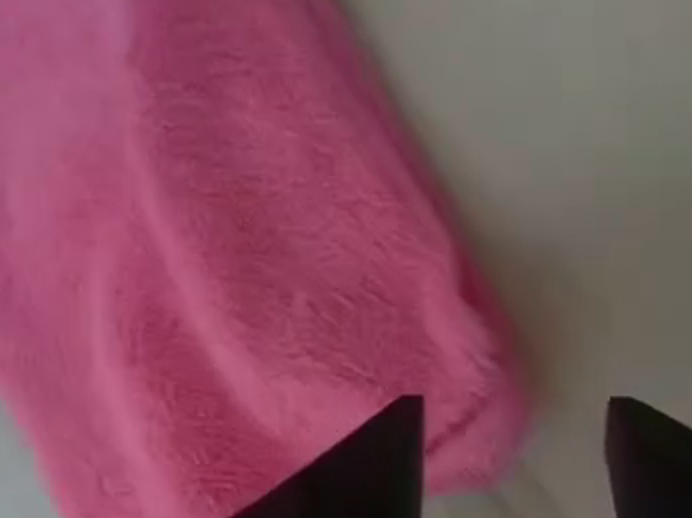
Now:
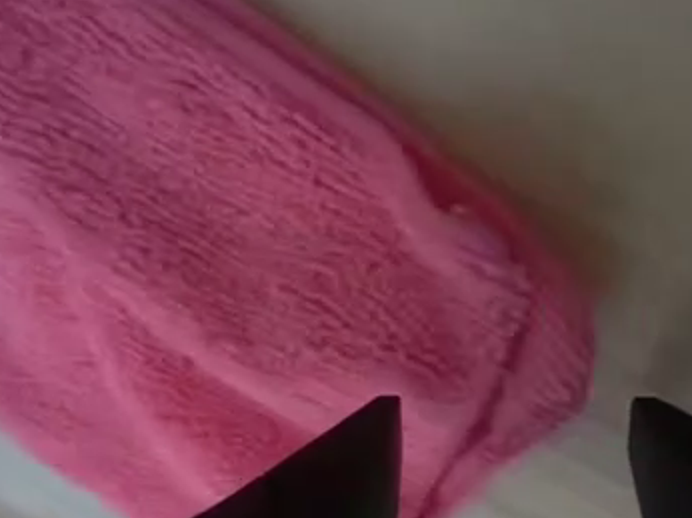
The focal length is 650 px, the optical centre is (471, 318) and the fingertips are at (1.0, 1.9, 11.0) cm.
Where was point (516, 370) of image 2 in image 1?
[463, 434]
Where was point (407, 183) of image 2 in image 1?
[443, 271]
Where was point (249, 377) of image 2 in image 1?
[243, 357]
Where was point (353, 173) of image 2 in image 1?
[406, 248]
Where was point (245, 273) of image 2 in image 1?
[282, 278]
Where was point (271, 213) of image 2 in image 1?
[327, 246]
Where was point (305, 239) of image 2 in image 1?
[343, 275]
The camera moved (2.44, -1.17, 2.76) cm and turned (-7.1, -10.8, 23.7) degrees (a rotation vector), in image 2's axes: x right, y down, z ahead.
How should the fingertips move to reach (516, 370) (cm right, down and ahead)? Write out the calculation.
In image 1: (463, 434)
Lens distortion: small
Corrected for the turn = (463, 434) rotated by (7.1, 10.8, -23.7) degrees = (614, 324)
Disparity in x = 614 − 516 = 98 px
Pixels from centre = 614 − 471 = 143 px
Depth = (focal length × move right − pixels from centre × move ahead) / disparity = (650 × 2.44 − 143 × 2.76) / 98 = (1586 − 394.68) / 98 = 1191.32 / 98 = 12.2 cm
Right of the camera = (x − centre x) × depth / focal length = (516 − 471) × 12.2 / 650 = 0.8 cm
Down from the camera = (y − centre y) × depth / focal length = (370 − 318) × 12.2 / 650 = 1.0 cm
Offset = (right, down, depth) − fingertips = (0.8, 1.0, 12.2) − (1.0, 1.9, 11.0) = (-0.2, -0.9, 1.2) cm
Between the fingers? maybe
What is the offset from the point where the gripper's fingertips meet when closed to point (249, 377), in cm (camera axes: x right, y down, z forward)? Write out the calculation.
In image 1: (243, 357)
Lens distortion: small
Corrected for the turn = (243, 357) rotated by (7.1, 10.8, -23.7) degrees = (388, 338)
Disparity in x = 388 − 249 = 139 px
Pixels from centre = 388 − 471 = -83 px
Depth = (focal length × move right − pixels from centre × move ahead) / disparity = (650 × 2.44 − (-83) × 2.76) / 139 = (1586 − (-229.08)) / 139 = 1815.08 / 139 = 13.1 cm
Right of the camera = (x − centre x) × depth / focal length = (249 − 471) × 13.1 / 650 = -4.5 cm
Down from the camera = (y − centre y) × depth / focal length = (377 − 318) × 13.1 / 650 = 1.2 cm
Offset = (right, down, depth) − fingertips = (-4.5, 1.2, 13.1) − (1.0, 1.9, 11.0) = (-5.5, -0.7, 2.1) cm
Between the fingers? no
